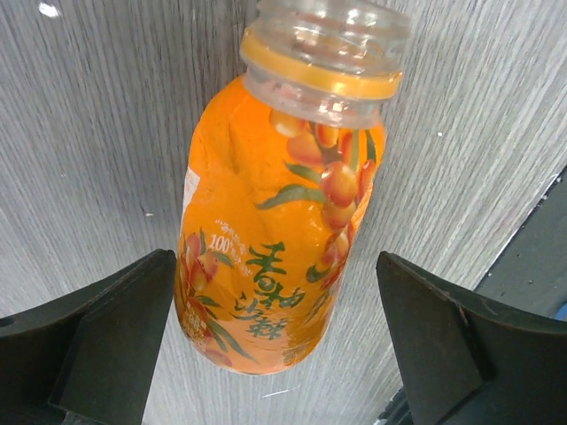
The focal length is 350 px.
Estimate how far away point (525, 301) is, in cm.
20.1
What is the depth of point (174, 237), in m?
0.163
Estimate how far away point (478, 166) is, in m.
0.140
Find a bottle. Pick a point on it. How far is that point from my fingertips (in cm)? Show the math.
Where the fingertips would meet: at (276, 257), depth: about 14.9 cm
Bottle: at (286, 150), depth: about 8.2 cm
Ahead = object depth - fingertip depth = 8.2 - 14.9 = -6.7 cm
Right of the fingertips: about 0.4 cm
Down from the fingertips: about -3.3 cm
Total distance = sqrt(ahead^2 + right^2 + down^2) = sqrt((-6.7)^2 + 0.4^2 + (-3.3)^2) = 7.5 cm
